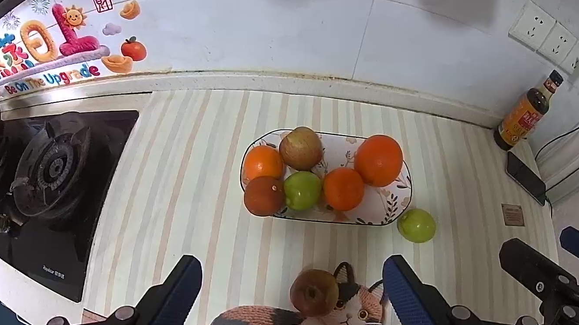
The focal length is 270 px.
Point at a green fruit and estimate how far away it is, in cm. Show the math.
Location: (302, 185)
Endpoints: (302, 171), (302, 210)
Size in the image = 210 - 171 = 39 px
True size ~ 5.5 cm
Depth = focal length * true size / size in the image = 270 * 5.5 / 39 = 38.1 cm
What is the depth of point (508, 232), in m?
0.413
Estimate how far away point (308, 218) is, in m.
0.384
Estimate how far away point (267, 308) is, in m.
0.352
